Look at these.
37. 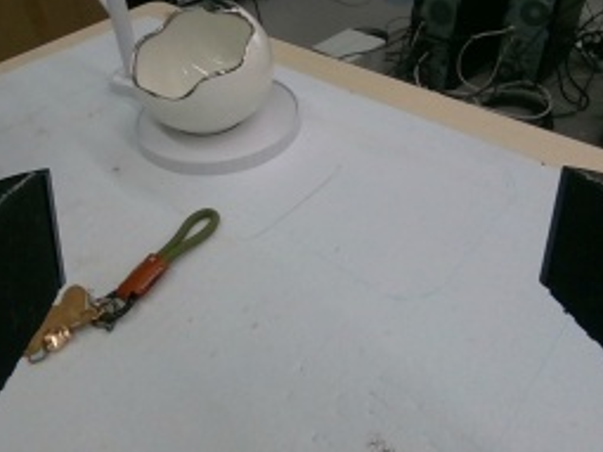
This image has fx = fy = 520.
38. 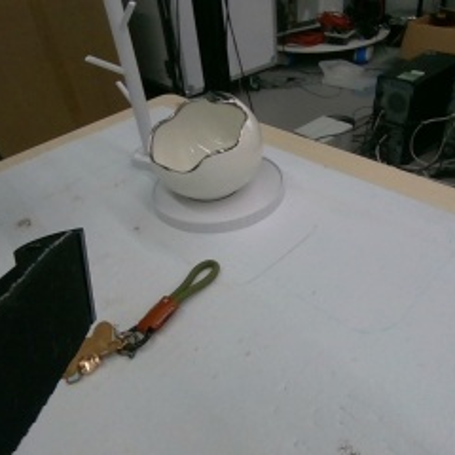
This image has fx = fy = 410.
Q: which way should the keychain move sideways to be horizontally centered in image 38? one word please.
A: right
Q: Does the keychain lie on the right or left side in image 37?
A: left
